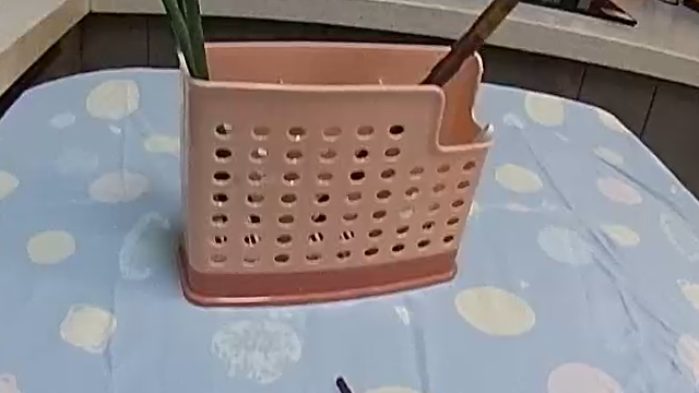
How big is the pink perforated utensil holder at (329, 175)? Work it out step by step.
Physical span ≈ 16.1 cm
Edges: (335, 43), (335, 299)
Span in pixels = 299 − 43 = 256 px
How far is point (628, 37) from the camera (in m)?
0.833
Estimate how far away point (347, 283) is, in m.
0.429
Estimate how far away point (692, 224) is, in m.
0.573
